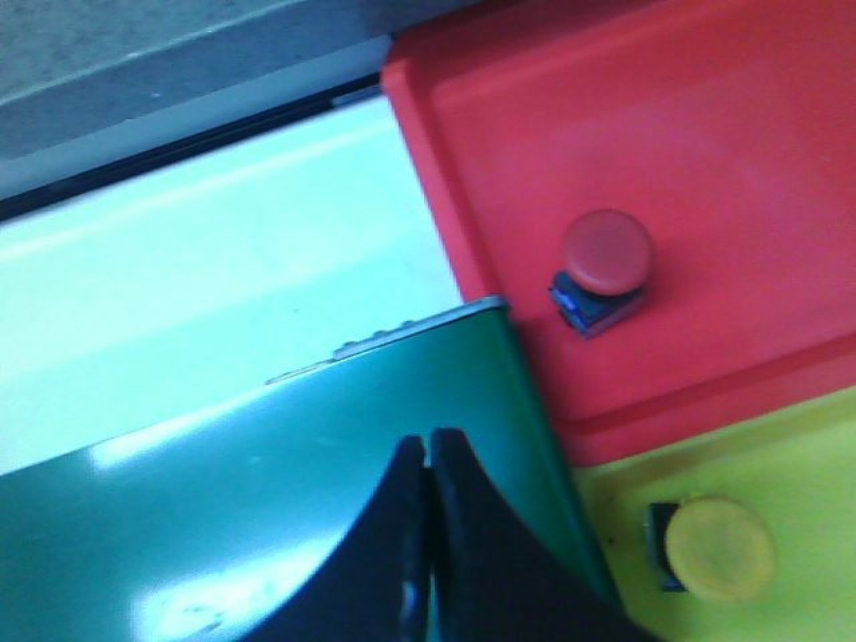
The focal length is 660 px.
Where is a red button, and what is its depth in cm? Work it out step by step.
Pixel: (607, 244)
Endpoints: (565, 252), (652, 252)
Apparent span = 652 − 565 = 87 px
Actual span ≈ 3.5 cm
Distance = focal length × actual span / apparent span = 660 × 3.5 / 87 = 26.6 cm
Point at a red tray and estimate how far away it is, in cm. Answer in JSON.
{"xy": [700, 117], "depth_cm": 36.9}
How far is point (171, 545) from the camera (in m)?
0.271
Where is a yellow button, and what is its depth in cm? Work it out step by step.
Pixel: (720, 547)
Endpoints: (665, 547), (773, 547)
Apparent span = 773 − 665 = 108 px
Actual span ≈ 3.7 cm
Distance = focal length × actual span / apparent span = 660 × 3.7 / 108 = 22.6 cm
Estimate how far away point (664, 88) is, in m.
0.377
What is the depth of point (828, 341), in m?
0.321
